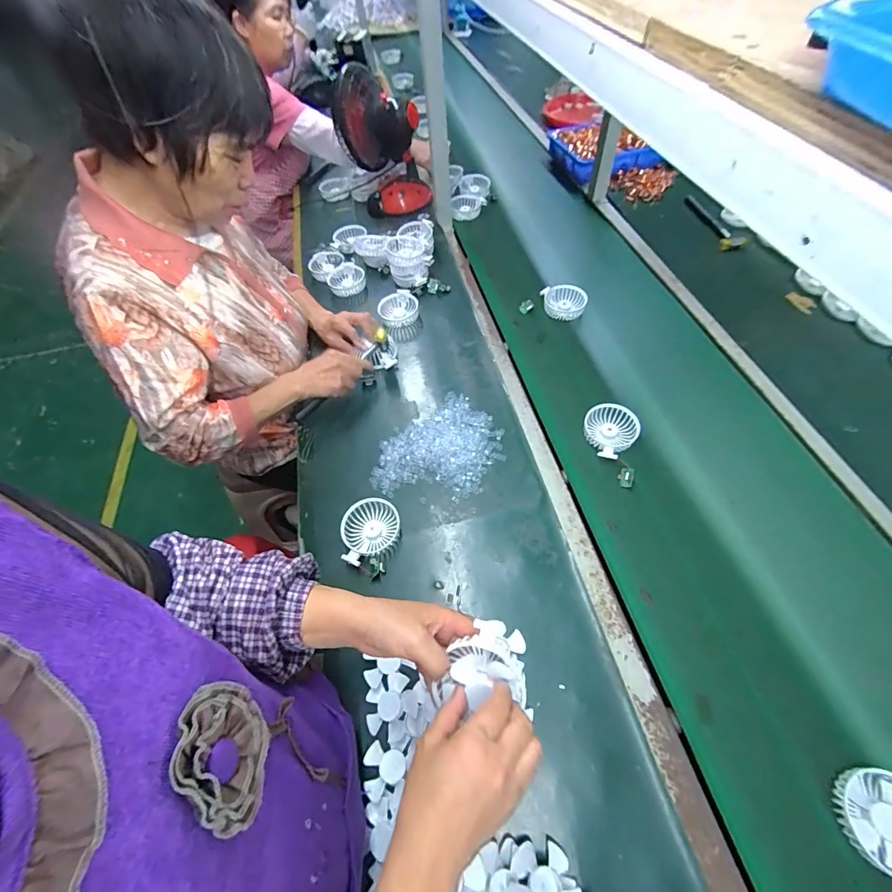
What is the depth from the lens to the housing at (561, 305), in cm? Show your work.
Opposite edges: (542, 302), (588, 302)
Actual size across the view ≈ 10.1 cm
Apparent size = 588 − 542 = 46 px
Focal length ≈ 410 px
Depth = focal length × actual size / apparent size = 410 × 10.1 / 46 = 90.0 cm
